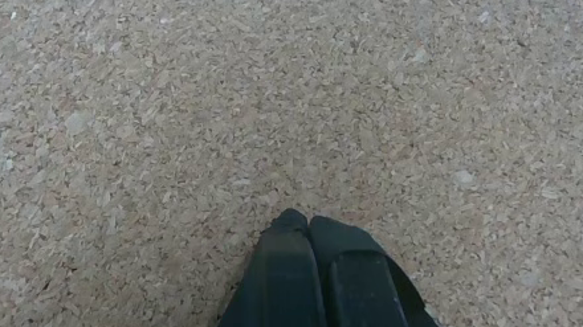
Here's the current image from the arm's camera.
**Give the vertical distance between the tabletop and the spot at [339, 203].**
0.0 inches

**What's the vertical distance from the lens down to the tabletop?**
3.9 inches

